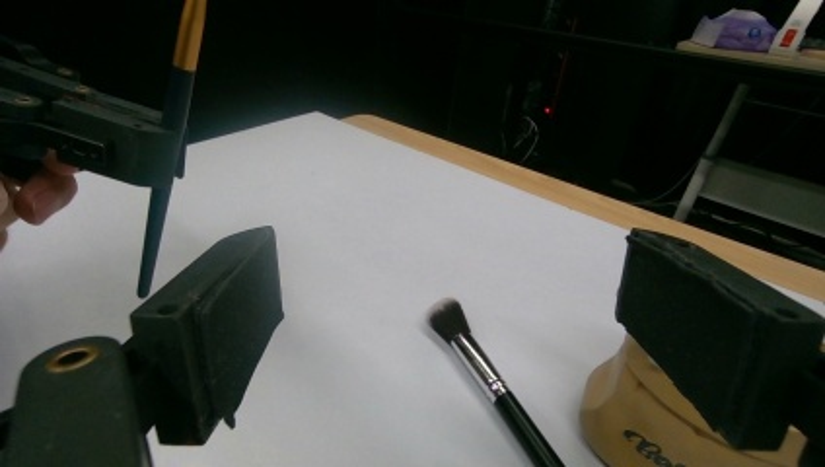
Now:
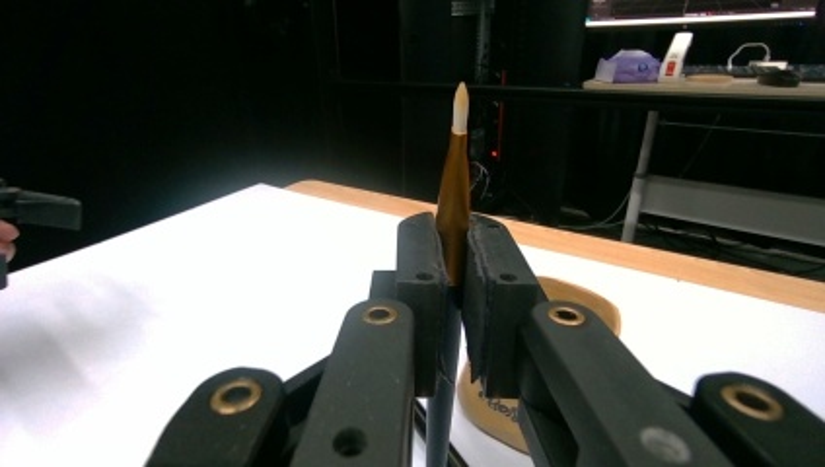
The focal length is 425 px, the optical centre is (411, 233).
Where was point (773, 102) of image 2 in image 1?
out of view
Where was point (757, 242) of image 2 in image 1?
[818, 246]
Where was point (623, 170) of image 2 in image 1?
[687, 147]
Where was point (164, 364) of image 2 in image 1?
hidden
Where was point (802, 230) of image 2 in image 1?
out of view
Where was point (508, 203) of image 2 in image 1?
[554, 165]
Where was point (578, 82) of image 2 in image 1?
[669, 42]
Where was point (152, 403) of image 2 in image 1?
hidden
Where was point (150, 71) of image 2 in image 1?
out of view
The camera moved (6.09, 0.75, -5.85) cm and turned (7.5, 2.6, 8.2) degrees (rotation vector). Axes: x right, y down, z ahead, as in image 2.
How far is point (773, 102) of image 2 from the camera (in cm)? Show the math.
Match in image 1: out of view, so can't triangulate
Depth by eye ≈ 84.8 cm
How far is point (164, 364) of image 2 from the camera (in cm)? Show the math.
Match in image 1: hidden, so can't triangulate
Depth by eye ≈ 32.0 cm
